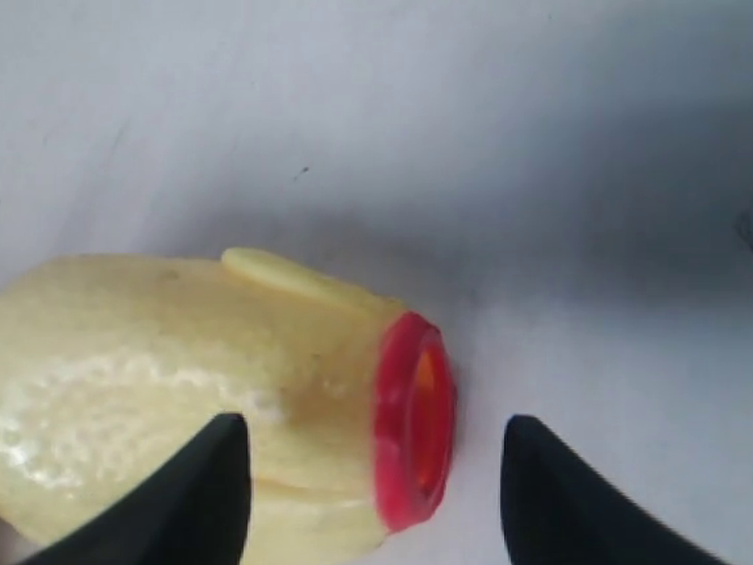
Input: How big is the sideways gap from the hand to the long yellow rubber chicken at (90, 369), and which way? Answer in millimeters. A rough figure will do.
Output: Left by 65 millimeters.
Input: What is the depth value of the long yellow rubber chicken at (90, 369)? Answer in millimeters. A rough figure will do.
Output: 148 millimeters.
